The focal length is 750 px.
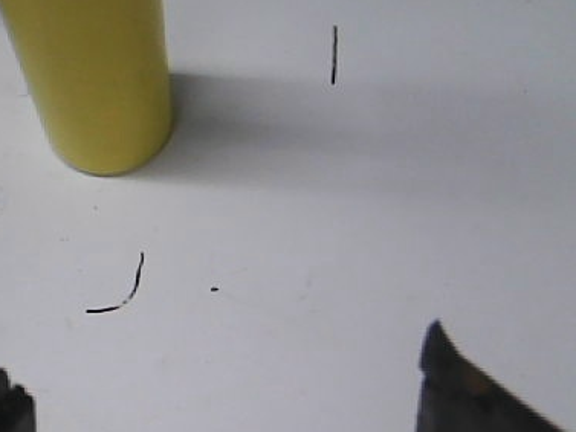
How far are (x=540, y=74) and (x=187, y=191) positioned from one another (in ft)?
0.637

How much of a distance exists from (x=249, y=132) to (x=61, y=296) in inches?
4.85

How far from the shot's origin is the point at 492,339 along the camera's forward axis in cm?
33.7

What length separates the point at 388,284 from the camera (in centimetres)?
34.5

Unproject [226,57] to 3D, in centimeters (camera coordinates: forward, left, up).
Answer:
(39.6, 3.2, 8.4)

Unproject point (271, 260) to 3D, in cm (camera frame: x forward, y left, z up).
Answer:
(34.5, 0.8, -2.0)

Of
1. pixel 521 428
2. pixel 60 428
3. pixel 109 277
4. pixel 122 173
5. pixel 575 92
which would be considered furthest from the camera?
pixel 575 92

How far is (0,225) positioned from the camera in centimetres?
34.0

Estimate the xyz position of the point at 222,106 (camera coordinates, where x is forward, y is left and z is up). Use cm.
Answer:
(38.2, 3.3, 5.6)

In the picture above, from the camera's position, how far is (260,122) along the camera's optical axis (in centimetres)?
37.9

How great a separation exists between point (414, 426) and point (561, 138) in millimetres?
166

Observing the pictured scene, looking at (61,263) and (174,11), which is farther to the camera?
(174,11)

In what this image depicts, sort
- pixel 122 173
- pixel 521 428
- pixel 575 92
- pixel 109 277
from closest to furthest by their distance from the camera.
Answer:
pixel 521 428
pixel 109 277
pixel 122 173
pixel 575 92

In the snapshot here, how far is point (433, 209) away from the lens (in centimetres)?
36.5

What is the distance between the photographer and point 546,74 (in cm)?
40.8

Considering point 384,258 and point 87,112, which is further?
point 384,258

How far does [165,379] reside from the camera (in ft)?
1.036

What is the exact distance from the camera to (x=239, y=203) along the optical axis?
1.173 ft

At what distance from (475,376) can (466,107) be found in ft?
1.000

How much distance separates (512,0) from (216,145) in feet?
0.613

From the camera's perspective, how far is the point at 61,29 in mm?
264

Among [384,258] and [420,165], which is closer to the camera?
[384,258]

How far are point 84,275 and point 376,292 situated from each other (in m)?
0.132
